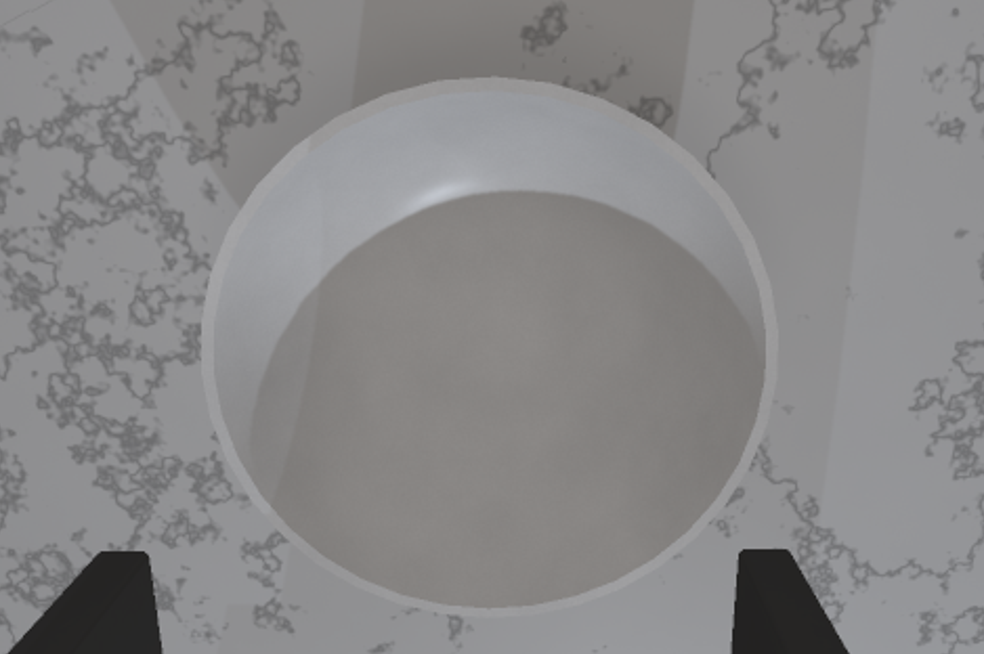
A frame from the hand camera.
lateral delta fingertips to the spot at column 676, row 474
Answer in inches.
Right by 2.1 in
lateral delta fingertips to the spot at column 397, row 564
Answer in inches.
Left by 0.9 in
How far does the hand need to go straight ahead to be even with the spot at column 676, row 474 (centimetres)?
10.9 cm
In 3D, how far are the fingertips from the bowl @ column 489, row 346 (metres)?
0.137 m
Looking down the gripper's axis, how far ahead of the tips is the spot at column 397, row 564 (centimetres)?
10.1 cm
